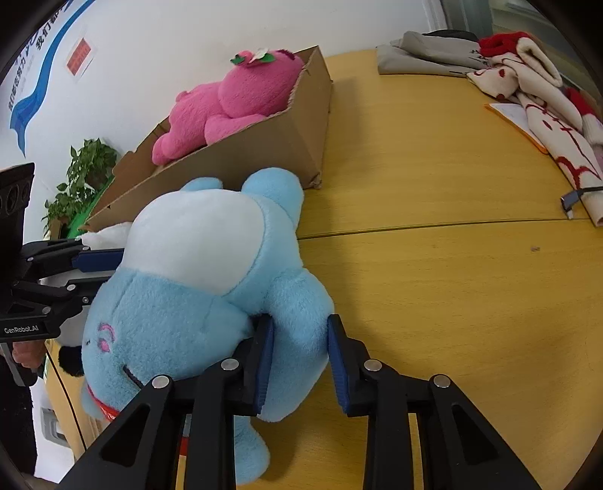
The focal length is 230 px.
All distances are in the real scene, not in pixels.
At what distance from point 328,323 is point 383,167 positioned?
15.4 cm

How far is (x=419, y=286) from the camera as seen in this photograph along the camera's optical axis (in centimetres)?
12.9

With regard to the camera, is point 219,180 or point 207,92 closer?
point 219,180

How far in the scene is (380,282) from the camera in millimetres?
140

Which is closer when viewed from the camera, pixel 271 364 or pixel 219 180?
pixel 271 364

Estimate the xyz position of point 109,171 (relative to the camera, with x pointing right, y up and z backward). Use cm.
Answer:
(-114.1, 53.3, -96.1)

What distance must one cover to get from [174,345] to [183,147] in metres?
0.399

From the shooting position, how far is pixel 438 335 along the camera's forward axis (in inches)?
4.33

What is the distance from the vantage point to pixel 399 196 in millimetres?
167

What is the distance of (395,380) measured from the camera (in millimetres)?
67

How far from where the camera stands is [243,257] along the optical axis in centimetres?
10.8

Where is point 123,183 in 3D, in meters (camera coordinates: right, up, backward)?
(-0.387, 0.170, -0.382)

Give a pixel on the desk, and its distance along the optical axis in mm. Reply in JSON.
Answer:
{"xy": [452, 283], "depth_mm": 120}

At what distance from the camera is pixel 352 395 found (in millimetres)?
66

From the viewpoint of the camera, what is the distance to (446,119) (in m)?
0.196

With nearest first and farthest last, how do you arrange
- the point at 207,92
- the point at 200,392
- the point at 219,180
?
the point at 200,392, the point at 219,180, the point at 207,92

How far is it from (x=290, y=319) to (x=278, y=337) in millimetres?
11

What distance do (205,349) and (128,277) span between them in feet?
0.178
